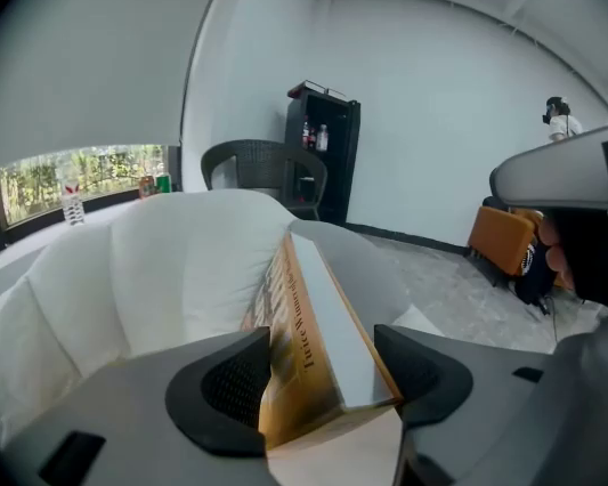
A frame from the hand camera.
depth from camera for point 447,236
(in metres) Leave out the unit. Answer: 1.365
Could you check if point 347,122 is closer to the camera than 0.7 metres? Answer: No.
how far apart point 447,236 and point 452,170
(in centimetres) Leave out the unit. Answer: 65.1
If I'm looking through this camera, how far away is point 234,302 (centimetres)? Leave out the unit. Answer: 29.9
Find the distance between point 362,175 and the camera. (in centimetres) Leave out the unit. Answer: 149.1
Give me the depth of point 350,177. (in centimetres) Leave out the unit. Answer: 121.5
